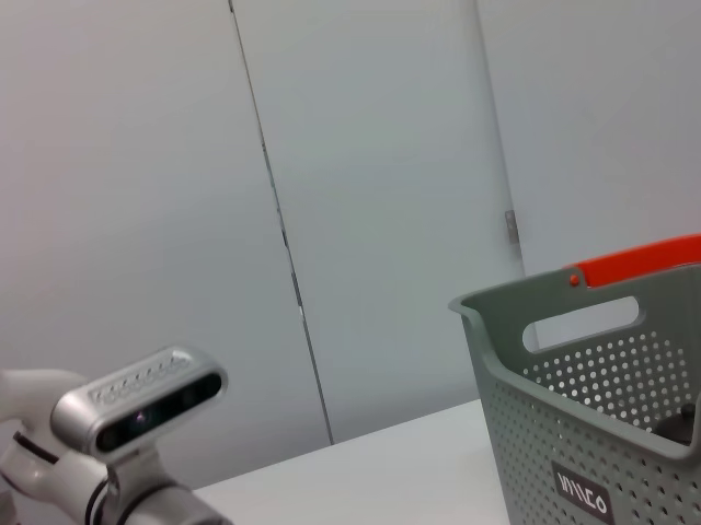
The z-distance from the camera to the point at (163, 318) is 33.1 inches.
In this image, the depth of the point at (574, 202) is roughly 29.9 inches.
The point at (677, 275) and the point at (93, 105) differ in depth, and the closer of them is the point at (677, 275).
From where the picture was taken, the point at (253, 103) is about 32.6 inches away.
The camera's distance to the point at (364, 406) comes out to 35.1 inches.
The image puts the point at (428, 321) at a depth of 35.0 inches.
